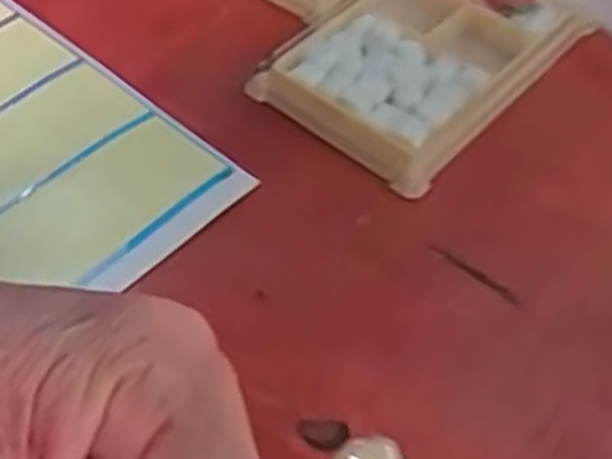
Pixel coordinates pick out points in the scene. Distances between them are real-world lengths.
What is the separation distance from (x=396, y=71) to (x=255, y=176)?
0.074 m

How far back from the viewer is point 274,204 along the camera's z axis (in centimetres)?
35.1

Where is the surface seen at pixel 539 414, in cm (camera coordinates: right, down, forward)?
(7.0, 5.6, 31.1)

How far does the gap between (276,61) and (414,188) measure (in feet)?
0.243

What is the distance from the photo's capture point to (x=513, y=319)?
0.333m

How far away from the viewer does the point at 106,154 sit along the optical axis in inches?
16.52

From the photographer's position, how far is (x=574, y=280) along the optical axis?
0.345 meters

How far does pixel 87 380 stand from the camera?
0.538 feet

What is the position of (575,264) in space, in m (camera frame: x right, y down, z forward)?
(0.092, 0.011, 0.350)

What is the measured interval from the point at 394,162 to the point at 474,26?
0.087 m

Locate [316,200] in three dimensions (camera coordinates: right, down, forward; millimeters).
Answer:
(3, -11, 352)

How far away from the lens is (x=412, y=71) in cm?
38.1

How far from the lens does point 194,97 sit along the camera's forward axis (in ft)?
1.209

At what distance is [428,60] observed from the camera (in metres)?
0.386

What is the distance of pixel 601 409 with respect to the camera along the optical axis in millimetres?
313

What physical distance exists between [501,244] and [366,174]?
0.054 m
